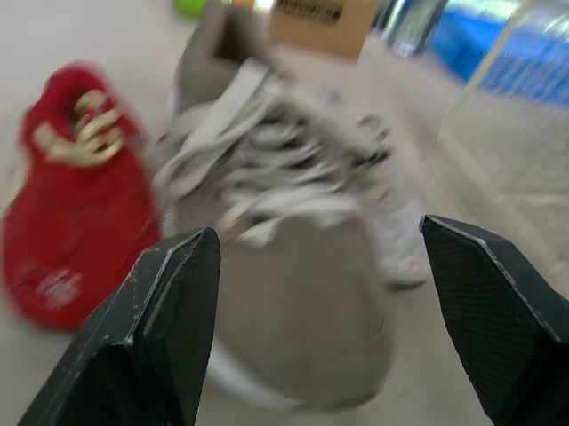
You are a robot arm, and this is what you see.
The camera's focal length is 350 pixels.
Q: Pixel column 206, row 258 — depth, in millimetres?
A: 84 millimetres
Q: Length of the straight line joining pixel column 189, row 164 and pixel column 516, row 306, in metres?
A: 0.145 metres
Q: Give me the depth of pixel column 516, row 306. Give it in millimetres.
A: 61 millimetres
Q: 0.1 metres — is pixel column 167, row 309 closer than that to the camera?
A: yes
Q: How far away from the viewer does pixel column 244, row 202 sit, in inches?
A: 6.3 inches
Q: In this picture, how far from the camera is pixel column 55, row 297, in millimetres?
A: 139 millimetres
